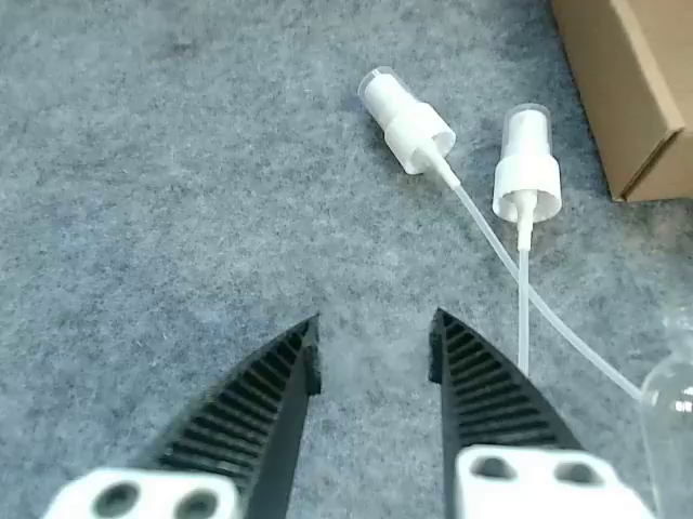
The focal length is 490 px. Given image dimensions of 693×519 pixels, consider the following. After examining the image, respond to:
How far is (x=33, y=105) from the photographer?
0.227 m

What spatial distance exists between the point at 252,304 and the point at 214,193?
0.052 meters

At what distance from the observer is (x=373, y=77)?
0.644 ft

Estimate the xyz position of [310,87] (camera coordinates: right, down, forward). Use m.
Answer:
(-0.016, -0.076, 0.217)

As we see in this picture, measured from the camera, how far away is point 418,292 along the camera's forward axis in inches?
6.94

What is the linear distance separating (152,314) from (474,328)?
11.7cm

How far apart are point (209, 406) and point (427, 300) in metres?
0.097

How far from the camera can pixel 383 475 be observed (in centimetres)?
15.3

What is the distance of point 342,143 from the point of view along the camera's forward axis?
0.204 metres

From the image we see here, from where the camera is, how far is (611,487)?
7.2cm

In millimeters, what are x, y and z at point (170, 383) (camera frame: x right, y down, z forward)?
(-61, 43, 170)

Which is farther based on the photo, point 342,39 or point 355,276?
point 342,39

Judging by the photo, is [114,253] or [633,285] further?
[114,253]

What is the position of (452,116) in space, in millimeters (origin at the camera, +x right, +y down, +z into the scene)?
(44, -60, 205)

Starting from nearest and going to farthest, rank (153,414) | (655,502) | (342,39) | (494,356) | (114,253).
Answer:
(494,356) → (655,502) → (153,414) → (114,253) → (342,39)

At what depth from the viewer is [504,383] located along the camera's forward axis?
10.0 cm

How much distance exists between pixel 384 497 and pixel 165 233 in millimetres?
126

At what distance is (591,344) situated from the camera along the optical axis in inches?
6.46

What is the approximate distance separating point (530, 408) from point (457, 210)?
0.107 metres

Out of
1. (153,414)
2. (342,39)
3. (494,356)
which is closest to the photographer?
(494,356)

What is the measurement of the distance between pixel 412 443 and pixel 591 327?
0.238 ft

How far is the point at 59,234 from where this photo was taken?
0.650 feet

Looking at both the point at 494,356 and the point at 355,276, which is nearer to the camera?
the point at 494,356
